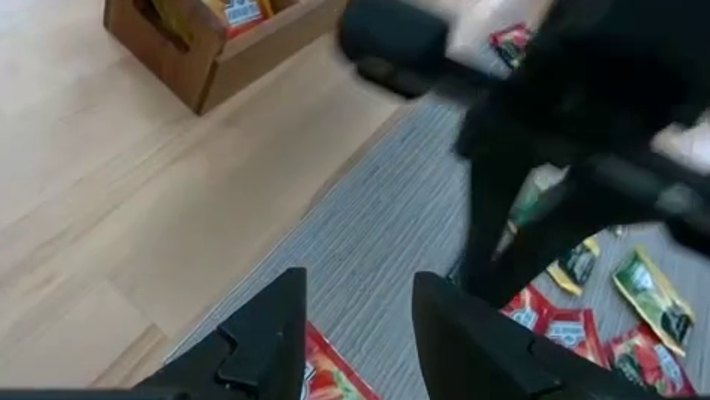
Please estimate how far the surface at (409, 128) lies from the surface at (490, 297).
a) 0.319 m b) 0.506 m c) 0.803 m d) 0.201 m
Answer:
d
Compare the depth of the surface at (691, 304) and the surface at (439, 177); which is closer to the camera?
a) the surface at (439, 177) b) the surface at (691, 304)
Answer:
a
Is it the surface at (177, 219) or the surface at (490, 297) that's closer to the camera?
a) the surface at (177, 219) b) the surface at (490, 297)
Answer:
b
